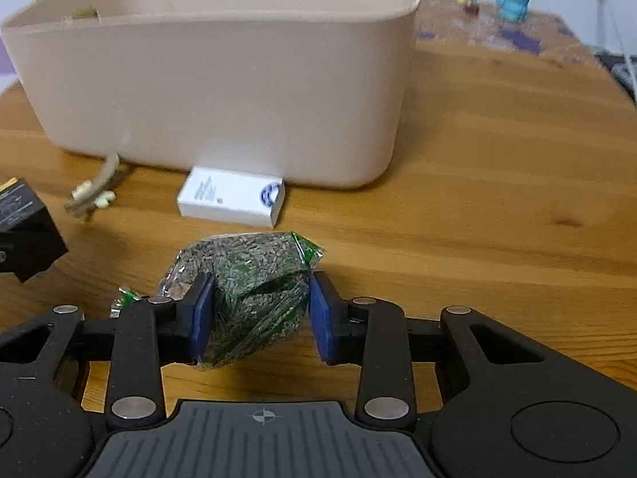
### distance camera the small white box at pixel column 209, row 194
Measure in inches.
approx. 10.2 inches

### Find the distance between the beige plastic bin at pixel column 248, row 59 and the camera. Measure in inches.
approx. 8.3 inches

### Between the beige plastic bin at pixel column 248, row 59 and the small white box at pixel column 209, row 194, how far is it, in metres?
approx. 0.089 metres

